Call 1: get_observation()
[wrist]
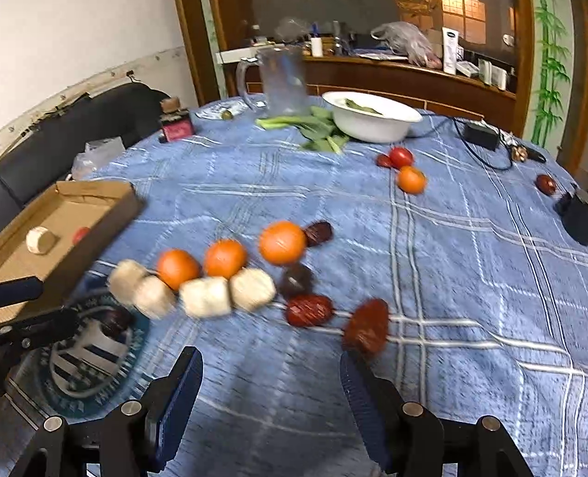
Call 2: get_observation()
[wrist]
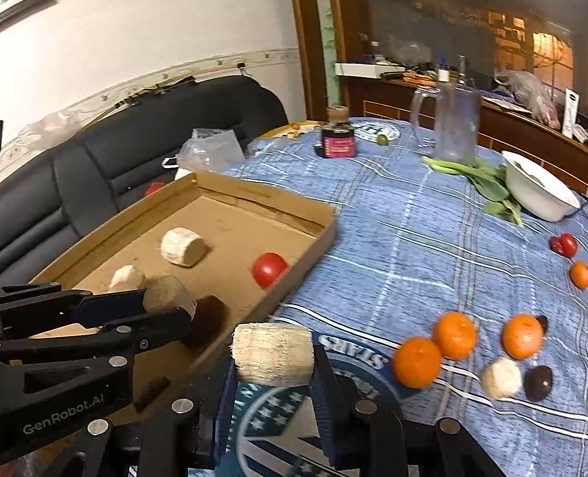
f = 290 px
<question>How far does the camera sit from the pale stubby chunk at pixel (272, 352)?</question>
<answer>about 10.0 centimeters</answer>
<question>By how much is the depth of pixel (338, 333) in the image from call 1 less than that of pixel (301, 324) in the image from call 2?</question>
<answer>3.1 centimeters</answer>
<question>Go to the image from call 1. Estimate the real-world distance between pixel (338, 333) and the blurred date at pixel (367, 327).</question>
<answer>about 2.7 centimeters</answer>
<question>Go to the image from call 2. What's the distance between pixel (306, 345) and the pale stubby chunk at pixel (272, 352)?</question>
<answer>about 1.3 centimeters</answer>
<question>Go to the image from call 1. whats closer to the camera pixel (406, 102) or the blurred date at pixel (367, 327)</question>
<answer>the blurred date at pixel (367, 327)</answer>
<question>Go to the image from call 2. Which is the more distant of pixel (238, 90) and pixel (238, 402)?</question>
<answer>pixel (238, 90)</answer>
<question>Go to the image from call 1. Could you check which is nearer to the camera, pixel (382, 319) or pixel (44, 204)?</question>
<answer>pixel (382, 319)</answer>
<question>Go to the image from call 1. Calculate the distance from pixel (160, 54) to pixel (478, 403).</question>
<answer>about 185.6 centimeters</answer>
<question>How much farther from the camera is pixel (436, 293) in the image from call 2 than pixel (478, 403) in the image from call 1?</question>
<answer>8.6 centimeters</answer>
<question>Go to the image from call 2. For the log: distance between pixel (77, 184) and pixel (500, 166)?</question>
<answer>about 119.7 centimeters</answer>
